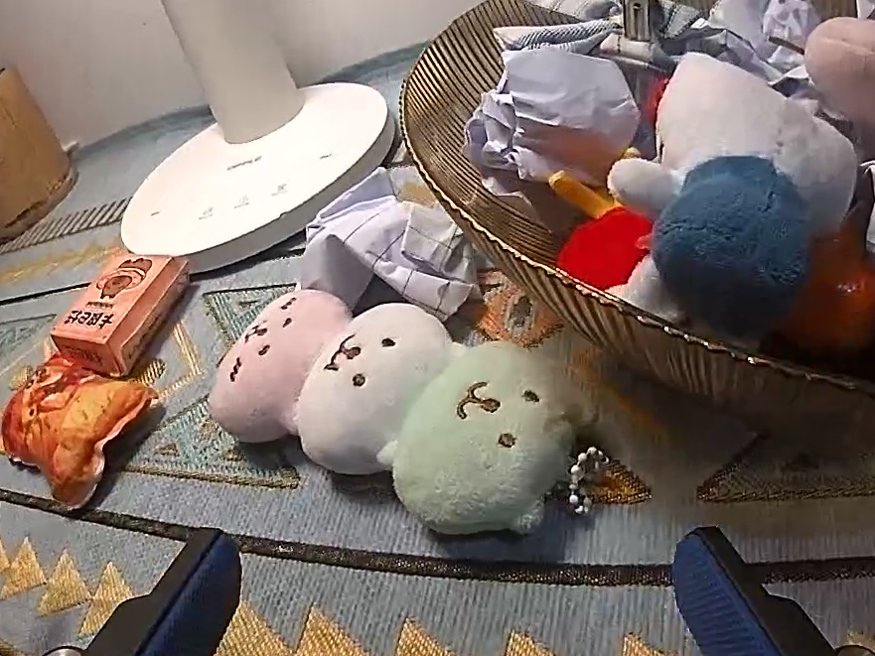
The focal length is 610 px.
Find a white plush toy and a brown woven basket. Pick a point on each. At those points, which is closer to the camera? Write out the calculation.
White plush toy: pixel (371, 370), depth ≈ 15.8 cm
Brown woven basket: pixel (840, 411), depth ≈ 8.3 cm
Compare the depths: 8.3 < 15.8
Answer: brown woven basket
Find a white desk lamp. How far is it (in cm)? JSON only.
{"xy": [277, 151], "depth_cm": 29.6}
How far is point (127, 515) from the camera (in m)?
0.188
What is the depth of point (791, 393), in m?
0.086
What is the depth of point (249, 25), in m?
0.274
